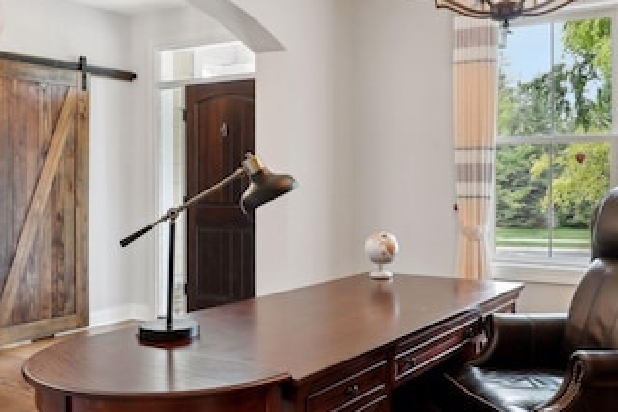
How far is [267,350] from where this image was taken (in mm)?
1938

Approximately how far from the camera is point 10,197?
540cm

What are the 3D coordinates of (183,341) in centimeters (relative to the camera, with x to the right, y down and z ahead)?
(-35, 39, 206)

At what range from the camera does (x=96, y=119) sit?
5989mm

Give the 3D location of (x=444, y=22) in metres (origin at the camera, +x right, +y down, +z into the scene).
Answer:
(0.88, -1.20, 4.39)

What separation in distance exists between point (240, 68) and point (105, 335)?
12.4 ft

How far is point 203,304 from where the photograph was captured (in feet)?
19.2

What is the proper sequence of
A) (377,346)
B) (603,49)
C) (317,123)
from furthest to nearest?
(317,123) → (603,49) → (377,346)

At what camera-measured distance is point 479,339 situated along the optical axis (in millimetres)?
2666

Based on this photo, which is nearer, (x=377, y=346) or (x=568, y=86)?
(x=377, y=346)

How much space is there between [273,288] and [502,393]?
2.47 meters

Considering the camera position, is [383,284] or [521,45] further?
[521,45]

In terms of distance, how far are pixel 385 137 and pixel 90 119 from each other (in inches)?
104

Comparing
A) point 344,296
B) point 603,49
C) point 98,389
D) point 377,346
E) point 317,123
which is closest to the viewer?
point 98,389

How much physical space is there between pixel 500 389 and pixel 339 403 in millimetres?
715

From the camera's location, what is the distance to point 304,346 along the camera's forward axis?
1972 millimetres

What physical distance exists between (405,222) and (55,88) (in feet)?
9.79

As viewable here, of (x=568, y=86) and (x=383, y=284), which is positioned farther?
(x=568, y=86)

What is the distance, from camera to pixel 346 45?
4808mm

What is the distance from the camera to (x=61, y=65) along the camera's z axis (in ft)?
18.5

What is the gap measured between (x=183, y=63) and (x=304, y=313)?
405 centimetres

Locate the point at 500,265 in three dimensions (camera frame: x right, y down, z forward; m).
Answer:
(1.21, 0.37, 4.26)

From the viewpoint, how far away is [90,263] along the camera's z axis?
19.7 ft
